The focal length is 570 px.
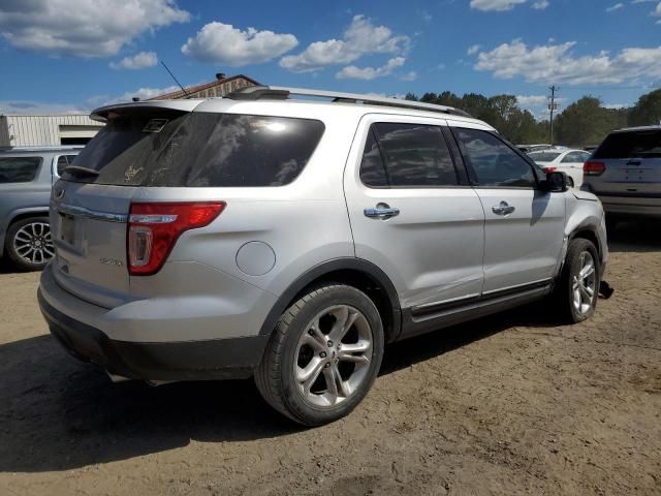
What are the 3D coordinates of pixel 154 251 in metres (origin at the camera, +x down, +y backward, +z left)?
(0.02, -2.60, 0.80)

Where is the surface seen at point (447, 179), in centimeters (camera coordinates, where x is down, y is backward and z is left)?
(-45, -380, -78)

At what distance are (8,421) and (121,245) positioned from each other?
151cm

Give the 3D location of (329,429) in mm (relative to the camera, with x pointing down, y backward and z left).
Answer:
(1002, -3178, 3)

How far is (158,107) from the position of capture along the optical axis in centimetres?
293

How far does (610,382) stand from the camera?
3.72m

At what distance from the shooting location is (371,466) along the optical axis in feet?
9.23

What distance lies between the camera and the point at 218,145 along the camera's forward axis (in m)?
2.82

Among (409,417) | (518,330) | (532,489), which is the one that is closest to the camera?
(532,489)

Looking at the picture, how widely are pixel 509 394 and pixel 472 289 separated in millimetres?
723

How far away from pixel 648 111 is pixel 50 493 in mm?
88546

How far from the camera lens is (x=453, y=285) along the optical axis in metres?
3.76

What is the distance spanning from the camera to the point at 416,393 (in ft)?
11.9

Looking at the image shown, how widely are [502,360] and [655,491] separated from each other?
1658 mm

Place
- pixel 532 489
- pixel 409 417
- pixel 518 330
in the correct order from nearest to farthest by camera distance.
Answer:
1. pixel 532 489
2. pixel 409 417
3. pixel 518 330

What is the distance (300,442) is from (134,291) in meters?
1.18

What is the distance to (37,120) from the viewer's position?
120 feet

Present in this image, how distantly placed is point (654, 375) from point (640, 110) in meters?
87.9

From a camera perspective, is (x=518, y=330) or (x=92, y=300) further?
(x=518, y=330)

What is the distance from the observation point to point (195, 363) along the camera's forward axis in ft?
8.98

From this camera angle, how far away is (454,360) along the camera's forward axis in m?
4.20

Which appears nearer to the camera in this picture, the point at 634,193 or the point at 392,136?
the point at 392,136
